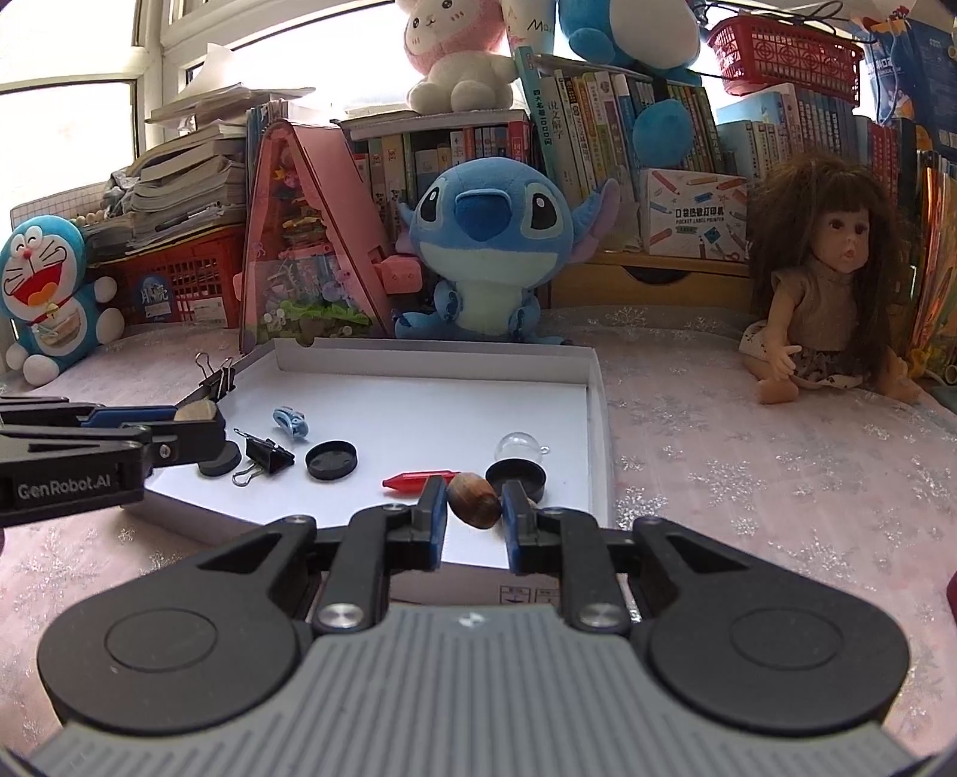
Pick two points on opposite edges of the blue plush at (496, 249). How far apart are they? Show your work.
Physical span ~ 17.3 cm
Endpoints: (411, 246), (591, 254)
Span in the image = sqrt((591 - 411)**2 + (254 - 246)**2) = 180 px
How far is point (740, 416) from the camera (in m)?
0.304
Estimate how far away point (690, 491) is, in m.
0.238
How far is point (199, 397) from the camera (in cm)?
30.6
